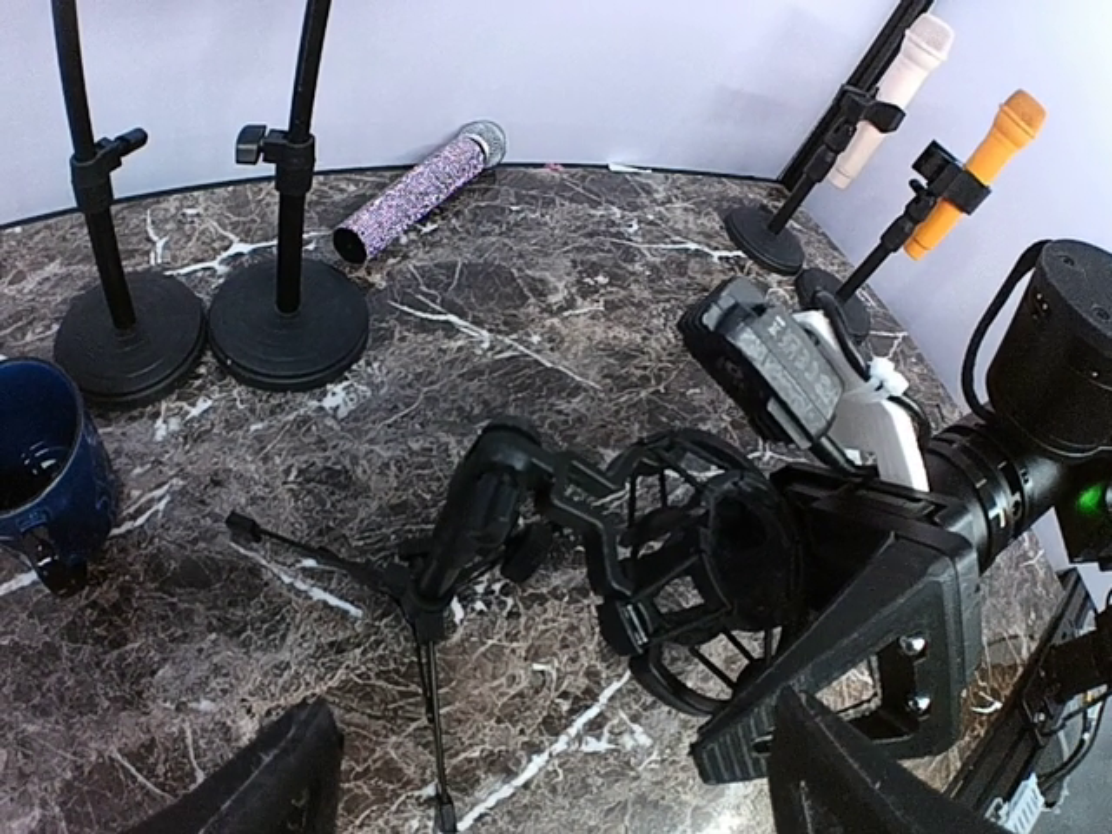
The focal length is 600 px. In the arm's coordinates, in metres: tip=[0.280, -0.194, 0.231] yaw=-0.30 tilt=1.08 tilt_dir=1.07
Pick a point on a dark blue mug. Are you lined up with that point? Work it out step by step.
Dark blue mug: at (59, 496)
Going straight down, the gripper lands at: (405, 769)
Offset right in the picture ≈ -0.180 m
Offset up in the picture ≈ 0.085 m
Picture right, in the arm's axes = (cos(yaw), sin(yaw)) = (cos(-0.30), sin(-0.30)) = (0.955, -0.296)
Picture up, in the arm's axes = (-sin(yaw), cos(yaw)) = (0.296, 0.955)
Move = offset right × picture right + offset up × picture up = -0.180 × (0.955, -0.296) + 0.085 × (0.296, 0.955) = (-0.147, 0.134) m
Target = tip + move = (0.280, -0.194) + (-0.147, 0.134) = (0.133, -0.060) m
Distance to move = √((-0.147)² + 0.134²) = 0.199 m
Lined up (within 0.02 m)? 0.199 ≥ 0.02, so no
